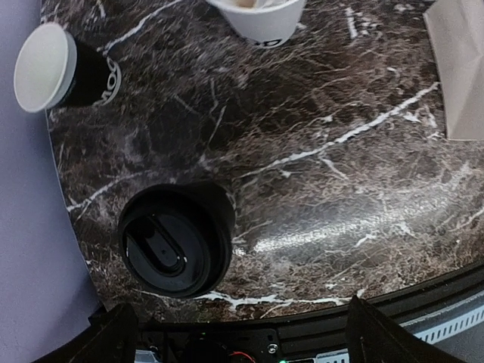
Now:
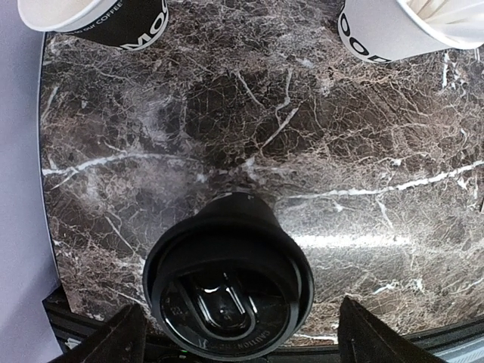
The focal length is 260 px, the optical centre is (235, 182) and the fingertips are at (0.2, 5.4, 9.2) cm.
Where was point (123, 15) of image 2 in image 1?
[83, 84]
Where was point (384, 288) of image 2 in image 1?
[365, 239]
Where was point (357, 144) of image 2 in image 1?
[283, 117]
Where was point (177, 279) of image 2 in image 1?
[128, 233]
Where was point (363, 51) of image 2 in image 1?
[256, 43]
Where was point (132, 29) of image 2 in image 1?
[94, 90]
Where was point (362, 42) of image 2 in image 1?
[250, 37]
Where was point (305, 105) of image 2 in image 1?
[231, 101]
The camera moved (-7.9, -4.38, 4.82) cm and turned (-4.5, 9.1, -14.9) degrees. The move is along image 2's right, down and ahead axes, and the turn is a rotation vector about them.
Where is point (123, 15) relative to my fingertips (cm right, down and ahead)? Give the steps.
Match in image 1: (83, 84)
Lens distortion: too large to triangulate
Depth by eye ~ 13.0 cm
Right of the camera ~ -7.1 cm
Down from the camera ~ -10.5 cm
From the fingertips = (right, down, depth) - fingertips = (-7.1, -10.5, 13.0) - (0.2, 5.4, 9.2) = (-7.3, -15.9, 3.8) cm
Between the fingers? no
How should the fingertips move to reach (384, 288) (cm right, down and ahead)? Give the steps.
Match in image 1: (365, 239)
Lens distortion: too large to triangulate
Depth by eye ~ 23.4 cm
Right of the camera ~ 16.2 cm
Down from the camera ~ 11.5 cm
From the fingertips = (right, down, depth) - fingertips = (16.2, 11.5, 23.4) - (0.2, 5.4, 9.2) = (16.0, 6.1, 14.2) cm
Between the fingers? no
